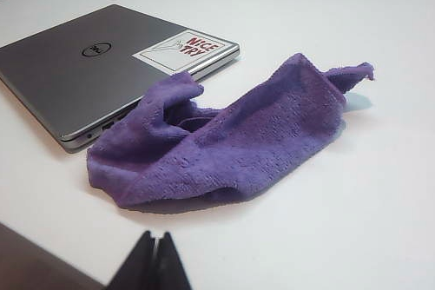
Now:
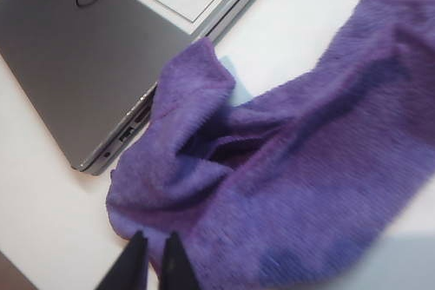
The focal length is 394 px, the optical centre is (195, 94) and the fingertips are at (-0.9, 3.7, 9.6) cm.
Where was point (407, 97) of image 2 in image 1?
[303, 103]
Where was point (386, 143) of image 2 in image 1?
[289, 131]
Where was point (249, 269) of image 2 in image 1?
[197, 176]
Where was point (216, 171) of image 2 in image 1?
[182, 131]
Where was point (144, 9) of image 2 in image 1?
[139, 62]
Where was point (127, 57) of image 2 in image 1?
[119, 83]
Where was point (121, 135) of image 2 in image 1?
[104, 126]
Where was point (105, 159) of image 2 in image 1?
[86, 139]
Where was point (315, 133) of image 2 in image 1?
[249, 116]
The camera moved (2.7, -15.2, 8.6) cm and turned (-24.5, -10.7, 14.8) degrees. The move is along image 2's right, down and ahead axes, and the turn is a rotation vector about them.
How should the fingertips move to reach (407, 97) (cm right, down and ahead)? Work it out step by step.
Same point in image 1: (303, 103)
Lens distortion: small
Corrected for the turn = (303, 103) rotated by (24.5, 10.7, -14.8) degrees = (379, -126)
Disparity in y = -126 - 97 = -223 px
Pixels from centre = -126 - 94 = -220 px
Depth = (focal length × move down - pixels from centre × move ahead) / disparity = (394 × (-15.2) - (-220) × 8.6) / (-223) = (-5988.8 - (-1892)) / (-223) = -4096.8 / (-223) = 18.4 cm
Right of the camera = (x - centre x) × depth / focal length = (407 - 195) × 18.4 / 394 = 9.9 cm
Down from the camera = (y - centre y) × depth / focal length = (97 - 94) × 18.4 / 394 = 0.1 cm
Offset = (right, down, depth) - fingertips = (9.9, 0.1, 18.4) - (-0.9, 3.7, 9.6) = (10.8, -3.6, 8.8) cm
Between the fingers? no
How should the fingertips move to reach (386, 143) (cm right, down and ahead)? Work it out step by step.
Same point in image 1: (289, 131)
Lens distortion: small
Corrected for the turn = (289, 131) rotated by (24.5, 10.7, -14.8) degrees = (365, -85)
Disparity in y = -85 - 143 = -228 px
Pixels from centre = -85 - 94 = -179 px
Depth = (focal length × move down - pixels from centre × move ahead) / disparity = (394 × (-15.2) - (-179) × 8.6) / (-228) = (-5988.8 - (-1539.4)) / (-228) = -4449.4 / (-228) = 19.5 cm
Right of the camera = (x - centre x) × depth / focal length = (386 - 195) × 19.5 / 394 = 9.5 cm
Down from the camera = (y - centre y) × depth / focal length = (143 - 94) × 19.5 / 394 = 2.4 cm
Offset = (right, down, depth) - fingertips = (9.5, 2.4, 19.5) - (-0.9, 3.7, 9.6) = (10.4, -1.3, 9.9) cm
Between the fingers? no
